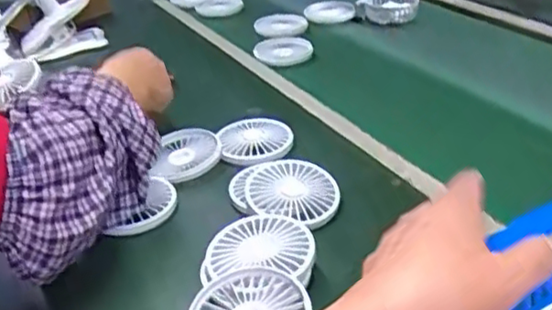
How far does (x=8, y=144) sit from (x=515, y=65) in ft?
2.98

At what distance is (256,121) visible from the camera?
0.75 meters

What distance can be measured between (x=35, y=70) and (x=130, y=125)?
0.844 ft

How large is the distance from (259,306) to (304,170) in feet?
0.61

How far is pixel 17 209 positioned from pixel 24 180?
0.85 inches

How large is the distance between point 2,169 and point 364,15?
814 mm

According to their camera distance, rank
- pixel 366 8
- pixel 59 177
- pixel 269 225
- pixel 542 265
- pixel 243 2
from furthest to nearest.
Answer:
pixel 243 2 > pixel 366 8 > pixel 269 225 > pixel 59 177 > pixel 542 265

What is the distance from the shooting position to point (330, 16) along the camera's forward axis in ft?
3.74

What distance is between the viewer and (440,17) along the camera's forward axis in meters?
1.08

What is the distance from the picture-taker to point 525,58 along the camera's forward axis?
1.11 m

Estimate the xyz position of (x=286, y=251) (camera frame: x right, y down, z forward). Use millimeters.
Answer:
(9, 78, 523)

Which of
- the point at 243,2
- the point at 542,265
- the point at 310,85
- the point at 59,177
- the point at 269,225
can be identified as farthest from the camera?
the point at 243,2

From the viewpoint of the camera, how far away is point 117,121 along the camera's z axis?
1.820ft

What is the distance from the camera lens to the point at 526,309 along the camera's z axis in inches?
15.55

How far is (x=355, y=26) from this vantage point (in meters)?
1.15

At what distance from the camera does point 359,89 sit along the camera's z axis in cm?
101.0

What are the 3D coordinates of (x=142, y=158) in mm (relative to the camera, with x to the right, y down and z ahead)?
(-119, 3, 571)

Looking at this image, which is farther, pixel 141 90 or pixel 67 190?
pixel 141 90

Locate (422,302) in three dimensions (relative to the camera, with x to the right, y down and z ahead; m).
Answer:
(0.063, 0.063, 0.280)

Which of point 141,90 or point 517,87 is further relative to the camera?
point 517,87

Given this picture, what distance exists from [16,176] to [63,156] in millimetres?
36

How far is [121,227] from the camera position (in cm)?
59.1

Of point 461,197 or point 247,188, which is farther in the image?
point 247,188
